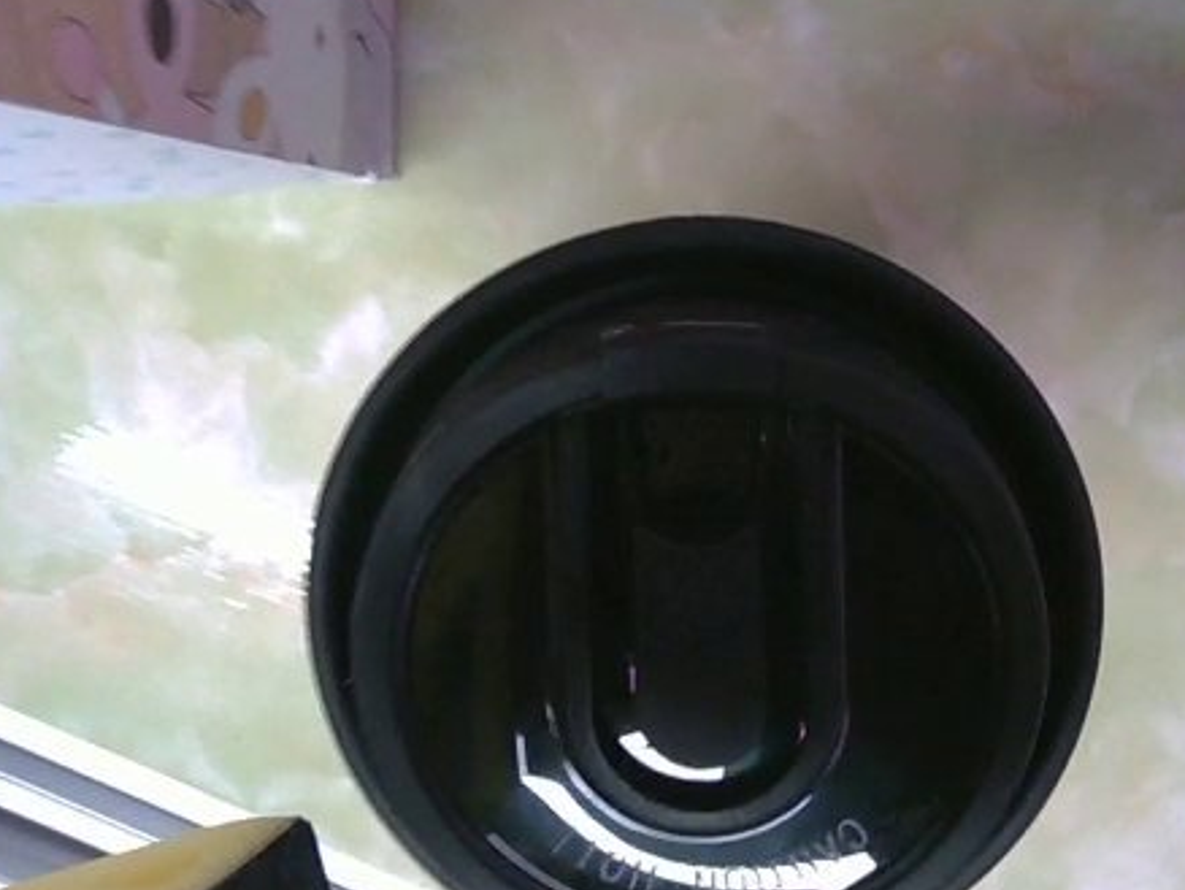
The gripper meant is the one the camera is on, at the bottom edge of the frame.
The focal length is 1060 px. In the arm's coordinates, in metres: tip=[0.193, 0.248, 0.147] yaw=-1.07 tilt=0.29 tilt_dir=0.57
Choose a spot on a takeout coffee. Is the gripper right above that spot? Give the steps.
Takeout coffee: at (704, 631)
Going straight down, the gripper lands at: (772, 782)
Offset right in the picture ≈ -0.007 m
Offset up in the picture ≈ 0.016 m
Picture right, in the arm's axes = (cos(yaw), sin(yaw)) = (cos(-1.07), sin(-1.07)) = (0.480, -0.877)
Picture up, in the arm's axes = (-sin(yaw), cos(yaw)) = (0.877, 0.480)
Move = offset right · picture right + offset up · picture up = -0.007 · (0.480, -0.877) + 0.016 · (0.877, 0.480) = (0.011, 0.014) m
Target = tip + move = (0.193, 0.248) + (0.011, 0.014) = (0.204, 0.262) m
Distance to move = √(0.011² + 0.014²) = 0.018 m
Lined up (within 0.02 m)? 0.018 < 0.02, so yes
